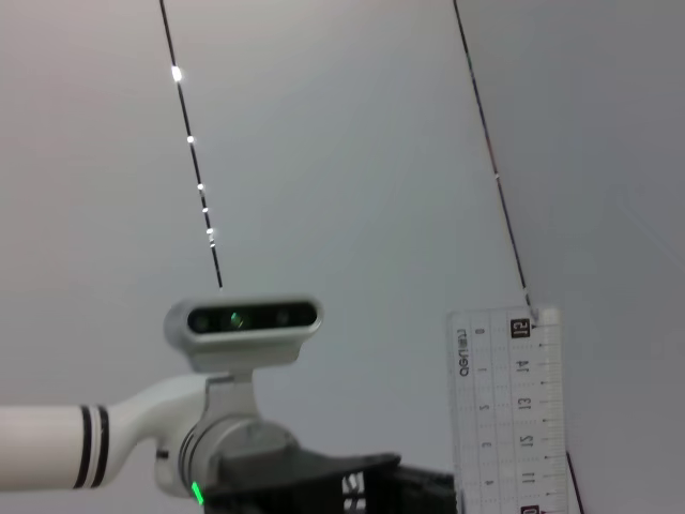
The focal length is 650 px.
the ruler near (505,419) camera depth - 0.86 m.
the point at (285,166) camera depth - 0.86 m.
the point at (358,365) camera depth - 0.85 m.
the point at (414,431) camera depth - 0.85 m.
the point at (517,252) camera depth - 0.88 m.
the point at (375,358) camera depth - 0.85 m.
